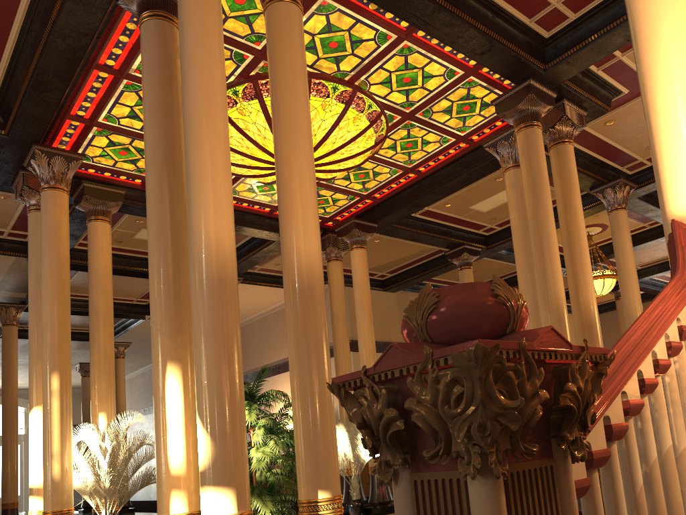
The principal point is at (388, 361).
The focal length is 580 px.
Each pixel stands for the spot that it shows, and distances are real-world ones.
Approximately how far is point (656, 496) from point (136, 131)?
8896 millimetres

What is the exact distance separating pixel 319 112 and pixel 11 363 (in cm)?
1139

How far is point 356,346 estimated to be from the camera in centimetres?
1647

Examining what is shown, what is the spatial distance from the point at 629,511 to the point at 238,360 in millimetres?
3186

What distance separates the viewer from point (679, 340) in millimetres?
2139

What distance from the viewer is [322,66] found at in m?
7.50

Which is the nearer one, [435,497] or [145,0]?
[435,497]

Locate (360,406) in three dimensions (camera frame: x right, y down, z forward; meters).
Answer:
(-0.06, 0.10, 1.31)

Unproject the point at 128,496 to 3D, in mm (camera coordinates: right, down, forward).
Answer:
(-3813, 1990, 8585)

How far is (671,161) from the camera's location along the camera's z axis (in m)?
2.61

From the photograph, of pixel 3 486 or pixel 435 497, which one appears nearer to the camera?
pixel 435 497

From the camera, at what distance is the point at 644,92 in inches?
108

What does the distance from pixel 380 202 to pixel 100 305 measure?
5.54m

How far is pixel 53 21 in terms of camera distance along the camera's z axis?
19.6 feet

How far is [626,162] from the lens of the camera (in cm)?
1131

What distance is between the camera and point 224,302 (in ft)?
14.1

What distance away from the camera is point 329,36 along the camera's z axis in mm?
6976

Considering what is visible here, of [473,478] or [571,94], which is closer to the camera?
[473,478]

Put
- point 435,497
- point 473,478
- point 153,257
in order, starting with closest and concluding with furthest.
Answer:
point 473,478, point 435,497, point 153,257

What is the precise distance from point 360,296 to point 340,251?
4.64 feet

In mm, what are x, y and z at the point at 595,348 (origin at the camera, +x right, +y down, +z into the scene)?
(463, -29, 1309)

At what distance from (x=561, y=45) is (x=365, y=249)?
5583 millimetres

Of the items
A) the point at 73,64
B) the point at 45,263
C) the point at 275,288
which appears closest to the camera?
the point at 73,64
